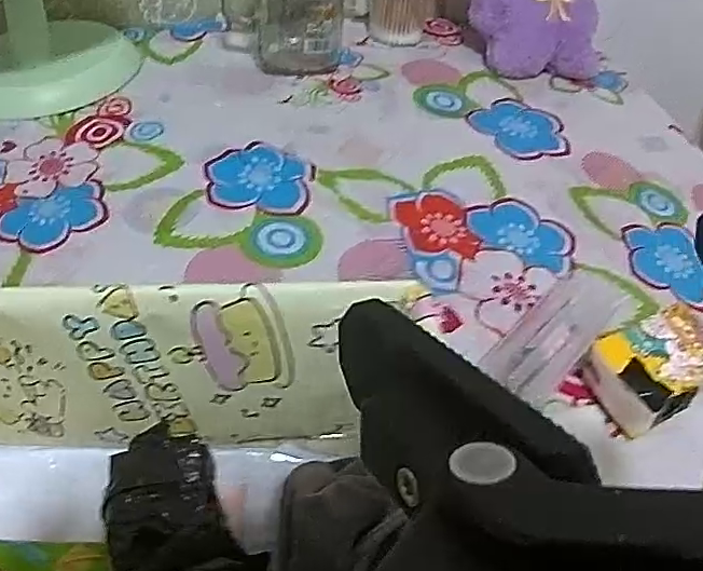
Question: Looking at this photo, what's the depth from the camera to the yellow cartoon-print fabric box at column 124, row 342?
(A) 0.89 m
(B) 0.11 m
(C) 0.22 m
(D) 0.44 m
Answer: C

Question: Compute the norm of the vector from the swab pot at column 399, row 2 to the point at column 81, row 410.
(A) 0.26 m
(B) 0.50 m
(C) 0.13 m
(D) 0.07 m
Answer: B

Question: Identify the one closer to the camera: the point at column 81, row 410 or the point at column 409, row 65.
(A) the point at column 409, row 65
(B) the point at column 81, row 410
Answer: B

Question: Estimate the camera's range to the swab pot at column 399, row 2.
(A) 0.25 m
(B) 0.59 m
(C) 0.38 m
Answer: B

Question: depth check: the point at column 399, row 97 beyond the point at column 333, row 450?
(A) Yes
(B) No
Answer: A

